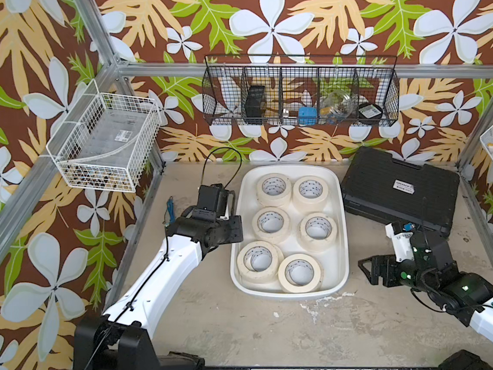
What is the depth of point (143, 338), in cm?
42.3
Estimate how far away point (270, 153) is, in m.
1.249
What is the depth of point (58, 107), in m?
0.737
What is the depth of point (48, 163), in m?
0.665
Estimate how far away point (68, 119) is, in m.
0.754
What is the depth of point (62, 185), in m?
0.737
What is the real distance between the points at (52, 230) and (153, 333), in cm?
43.2
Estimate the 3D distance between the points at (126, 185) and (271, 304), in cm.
48.8
